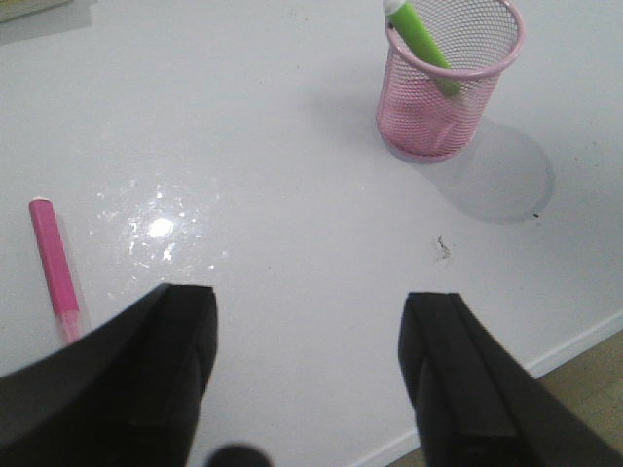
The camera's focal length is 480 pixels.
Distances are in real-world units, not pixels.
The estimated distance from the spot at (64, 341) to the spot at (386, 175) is 25.5 cm.
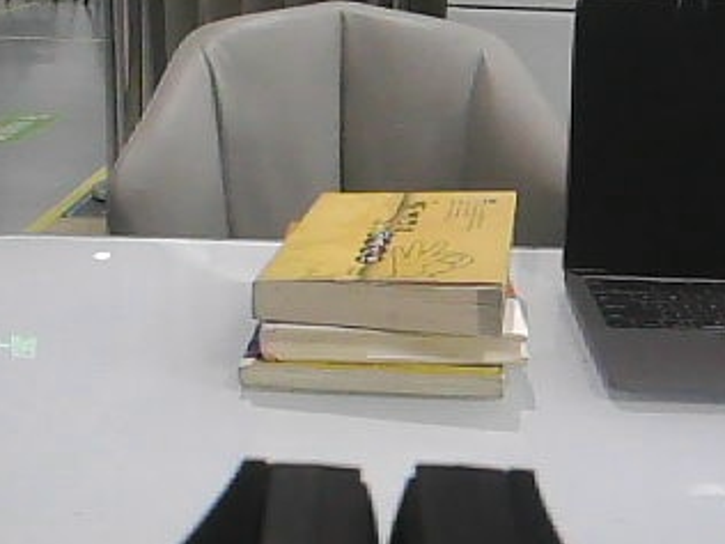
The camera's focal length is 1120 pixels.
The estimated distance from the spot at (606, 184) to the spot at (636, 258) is 6.0 cm.
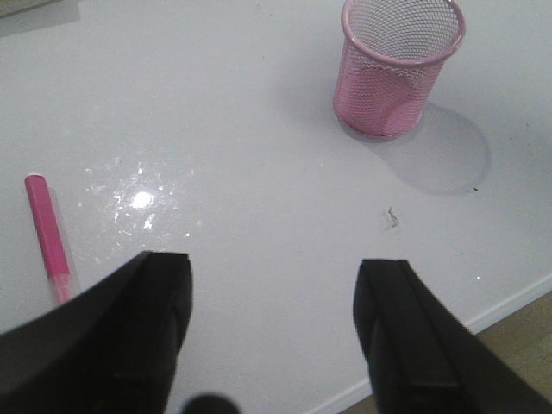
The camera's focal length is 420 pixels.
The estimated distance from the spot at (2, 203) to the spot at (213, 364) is 22.4 cm.
